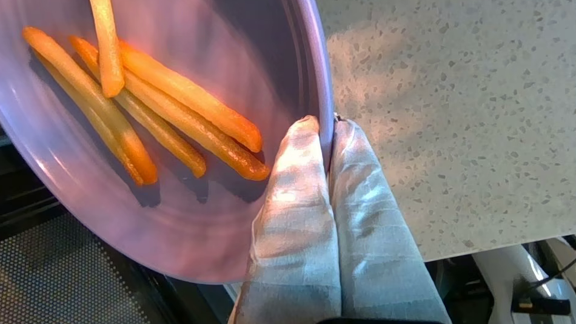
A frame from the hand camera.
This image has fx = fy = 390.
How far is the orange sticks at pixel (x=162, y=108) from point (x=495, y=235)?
roughly 20.0 centimetres

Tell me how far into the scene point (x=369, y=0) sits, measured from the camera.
The camera is 22.3 centimetres from point (x=369, y=0).

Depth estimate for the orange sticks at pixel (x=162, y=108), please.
Depth: 18.2 centimetres.

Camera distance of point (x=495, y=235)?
That's 23.1 centimetres.

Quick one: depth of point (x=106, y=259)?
I'd say 30.4 centimetres.

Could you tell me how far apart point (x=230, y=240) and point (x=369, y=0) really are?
Straight line: 15.5 centimetres.

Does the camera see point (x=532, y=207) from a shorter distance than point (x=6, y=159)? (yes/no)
Yes.

